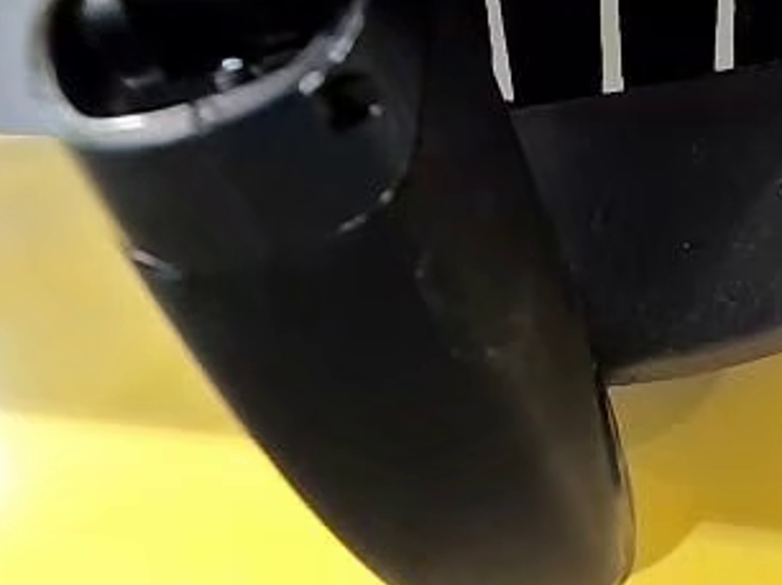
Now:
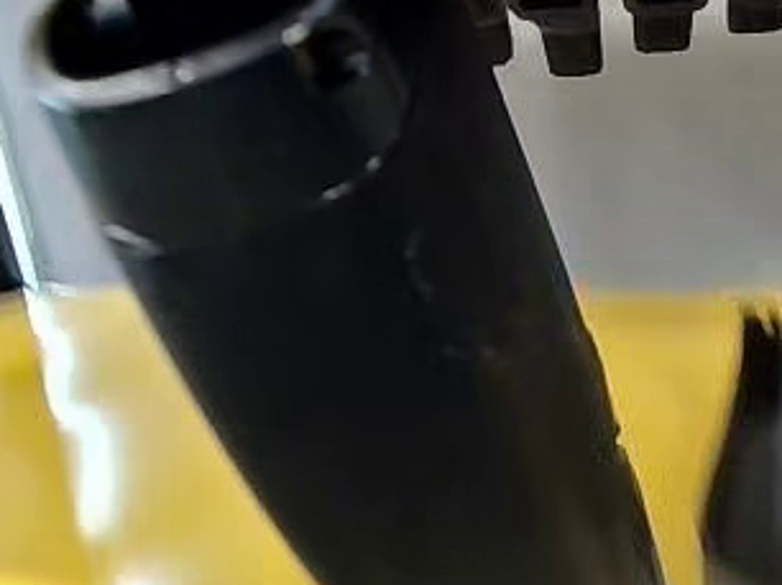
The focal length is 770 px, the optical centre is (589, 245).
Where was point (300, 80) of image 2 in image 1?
on the gripper
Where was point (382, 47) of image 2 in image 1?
on the gripper
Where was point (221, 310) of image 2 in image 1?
on the gripper
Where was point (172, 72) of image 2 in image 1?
on the gripper
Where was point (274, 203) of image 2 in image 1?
on the gripper
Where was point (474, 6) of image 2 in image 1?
on the gripper
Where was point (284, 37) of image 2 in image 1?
on the gripper
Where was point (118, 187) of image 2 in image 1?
on the gripper
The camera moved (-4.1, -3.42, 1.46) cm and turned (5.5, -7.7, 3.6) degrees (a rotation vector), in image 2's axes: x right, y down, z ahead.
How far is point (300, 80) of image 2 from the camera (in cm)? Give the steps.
In image 1: it moves with the camera, so can't triangulate
Depth ≈ 5.2 cm
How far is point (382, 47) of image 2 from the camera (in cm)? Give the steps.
In image 1: it moves with the camera, so can't triangulate
Depth ≈ 5.4 cm
